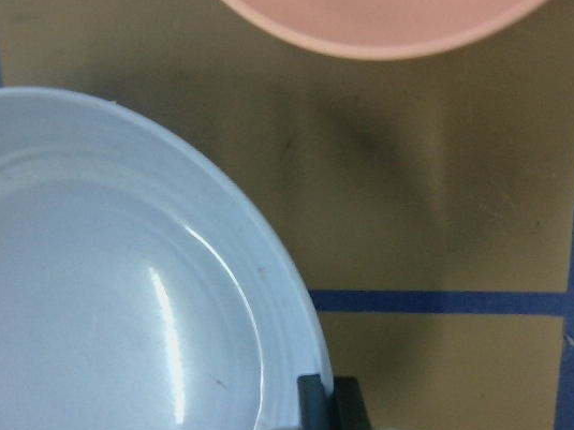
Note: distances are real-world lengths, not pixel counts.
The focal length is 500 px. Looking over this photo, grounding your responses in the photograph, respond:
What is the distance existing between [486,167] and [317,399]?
0.361 feet

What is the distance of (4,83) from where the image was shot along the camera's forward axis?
0.687 ft

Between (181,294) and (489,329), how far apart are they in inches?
4.99

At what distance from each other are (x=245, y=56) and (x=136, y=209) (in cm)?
7.3

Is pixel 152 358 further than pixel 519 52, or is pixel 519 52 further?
pixel 152 358

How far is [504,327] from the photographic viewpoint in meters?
0.201

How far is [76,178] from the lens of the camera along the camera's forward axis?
192mm

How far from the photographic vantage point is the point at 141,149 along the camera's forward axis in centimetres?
18.3

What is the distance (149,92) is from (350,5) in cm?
8.8

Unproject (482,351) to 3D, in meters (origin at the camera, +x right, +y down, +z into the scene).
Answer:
(0.081, 0.057, 0.204)

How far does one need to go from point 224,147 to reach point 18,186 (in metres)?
0.081

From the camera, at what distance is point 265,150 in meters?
0.200

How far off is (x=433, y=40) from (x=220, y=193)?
0.089 m

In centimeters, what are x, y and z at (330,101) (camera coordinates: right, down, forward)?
(1.7, -4.4, 19.3)

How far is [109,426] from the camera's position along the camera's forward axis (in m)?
0.209

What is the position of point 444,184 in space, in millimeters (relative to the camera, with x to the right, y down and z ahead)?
(62, -12, 193)

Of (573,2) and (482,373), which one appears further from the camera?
(482,373)

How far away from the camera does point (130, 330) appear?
206 millimetres

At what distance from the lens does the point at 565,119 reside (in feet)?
0.597

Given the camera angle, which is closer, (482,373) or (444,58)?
(444,58)

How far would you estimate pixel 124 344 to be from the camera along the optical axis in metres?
0.207
